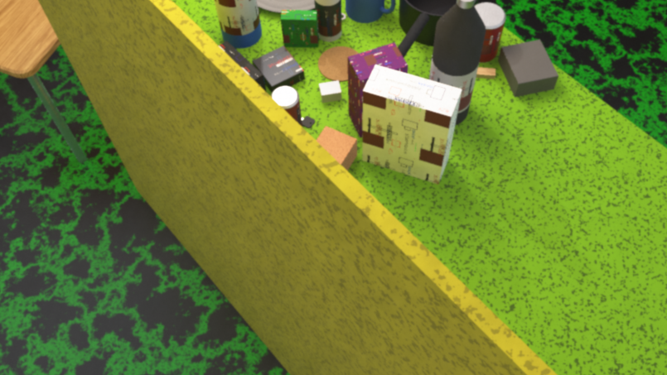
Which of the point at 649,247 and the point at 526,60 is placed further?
the point at 526,60

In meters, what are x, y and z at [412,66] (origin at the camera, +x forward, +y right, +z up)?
(1.515, 0.169, 0.259)

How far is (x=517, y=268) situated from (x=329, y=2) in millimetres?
656

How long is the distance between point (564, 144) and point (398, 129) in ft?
1.218

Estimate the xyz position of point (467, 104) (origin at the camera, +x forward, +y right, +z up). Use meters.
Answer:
(1.394, 0.265, 0.164)

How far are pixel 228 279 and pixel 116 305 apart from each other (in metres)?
0.465

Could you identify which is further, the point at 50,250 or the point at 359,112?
the point at 50,250

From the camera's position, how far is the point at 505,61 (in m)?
1.475

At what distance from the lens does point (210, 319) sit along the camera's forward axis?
2038 millimetres

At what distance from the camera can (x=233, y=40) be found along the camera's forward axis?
1536 millimetres

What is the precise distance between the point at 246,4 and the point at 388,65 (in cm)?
36.1

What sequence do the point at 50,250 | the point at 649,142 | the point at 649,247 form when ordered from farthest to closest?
1. the point at 50,250
2. the point at 649,142
3. the point at 649,247

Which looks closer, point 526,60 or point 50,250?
point 526,60

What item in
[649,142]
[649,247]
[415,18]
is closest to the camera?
[649,247]

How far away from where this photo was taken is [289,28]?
1503 mm

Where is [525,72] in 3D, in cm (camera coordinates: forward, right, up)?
(144.1, 39.3, 23.5)

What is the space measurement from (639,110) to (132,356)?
5.902 ft

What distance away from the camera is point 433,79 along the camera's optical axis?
1.343m

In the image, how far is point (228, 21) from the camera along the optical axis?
4.882ft

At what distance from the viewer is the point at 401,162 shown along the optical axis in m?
1.345

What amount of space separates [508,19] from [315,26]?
1341 millimetres

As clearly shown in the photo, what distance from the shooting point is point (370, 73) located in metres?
1.279

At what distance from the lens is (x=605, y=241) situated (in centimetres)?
128.6
